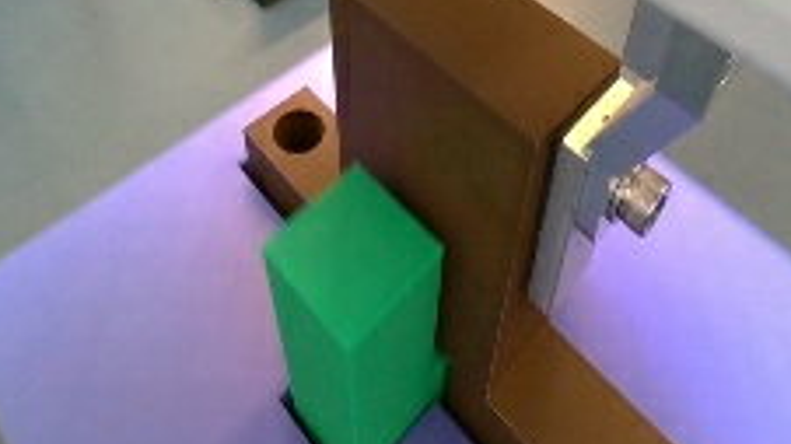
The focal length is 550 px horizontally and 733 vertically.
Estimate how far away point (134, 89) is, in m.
0.32
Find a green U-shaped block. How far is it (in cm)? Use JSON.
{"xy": [355, 277], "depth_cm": 12.2}
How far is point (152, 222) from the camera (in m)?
0.20
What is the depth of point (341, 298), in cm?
11.9
